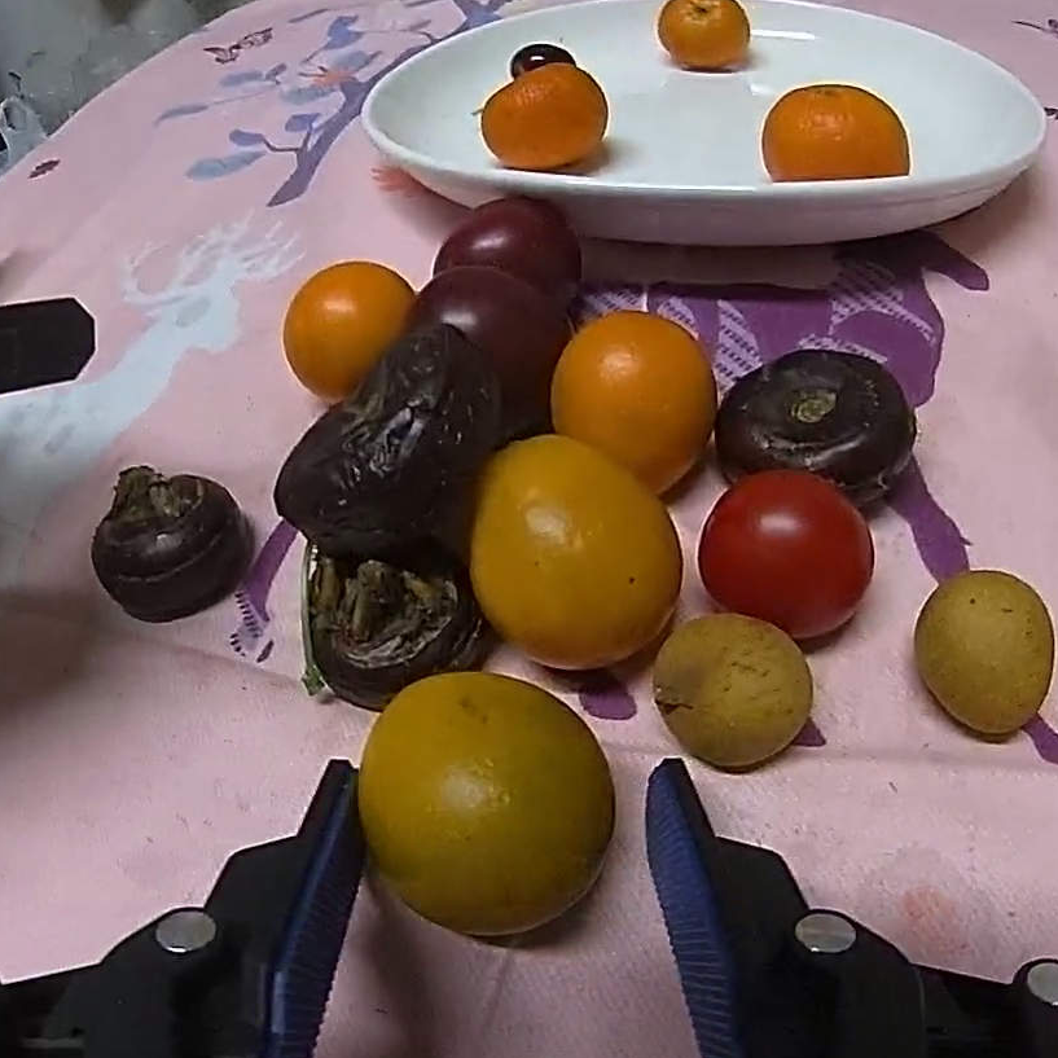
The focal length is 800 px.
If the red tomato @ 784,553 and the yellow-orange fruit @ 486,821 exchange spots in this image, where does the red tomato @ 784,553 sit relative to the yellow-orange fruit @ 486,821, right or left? Left.
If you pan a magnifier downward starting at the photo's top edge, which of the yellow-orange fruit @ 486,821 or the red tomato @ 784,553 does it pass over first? The red tomato.
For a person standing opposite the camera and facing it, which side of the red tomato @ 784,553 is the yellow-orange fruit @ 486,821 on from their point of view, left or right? Right.
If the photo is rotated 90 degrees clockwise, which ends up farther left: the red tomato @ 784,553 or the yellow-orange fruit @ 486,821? The yellow-orange fruit.
